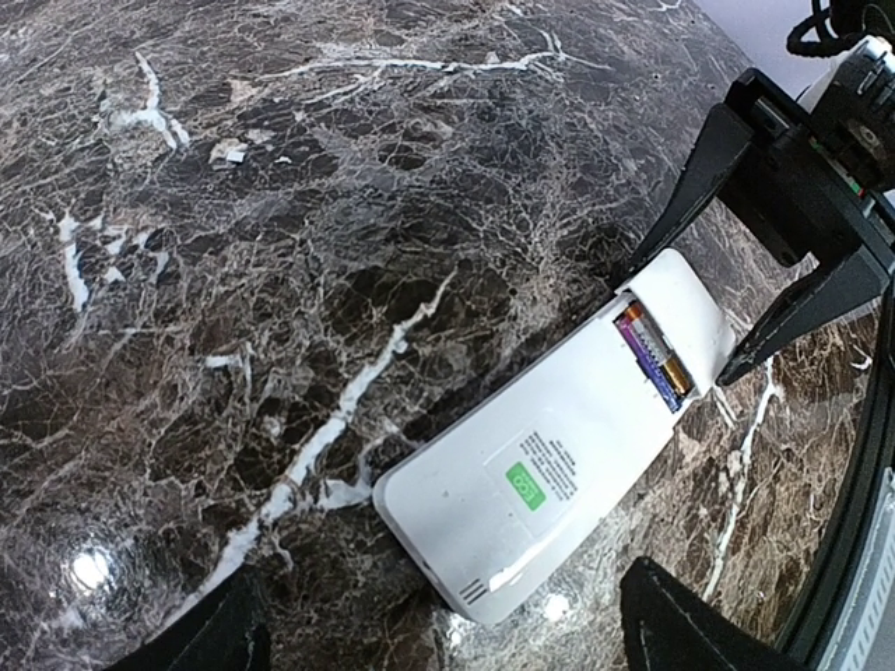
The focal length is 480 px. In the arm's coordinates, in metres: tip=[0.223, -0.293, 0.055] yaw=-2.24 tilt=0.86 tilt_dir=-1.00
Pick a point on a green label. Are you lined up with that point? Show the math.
Green label: pixel (520, 478)
Going straight down, the gripper lands at: (394, 572)
Offset right in the picture ≈ 0.033 m
Offset up in the picture ≈ 0.027 m
Picture right, in the arm's axes = (cos(yaw), sin(yaw)) = (cos(-2.24), sin(-2.24)) = (-0.620, -0.784)
Picture up, in the arm's axes = (-sin(yaw), cos(yaw)) = (0.784, -0.620)
Move = offset right × picture right + offset up × picture up = 0.033 × (-0.620, -0.784) + 0.027 × (0.784, -0.620) = (0.001, -0.043) m
New position = tip + move = (0.223, -0.293) + (0.001, -0.043) = (0.224, -0.336) m
Length of the move = √(0.001² + (-0.043)²) = 0.043 m
Lined up (within 0.02 m)? 0.043 ≥ 0.02, so no
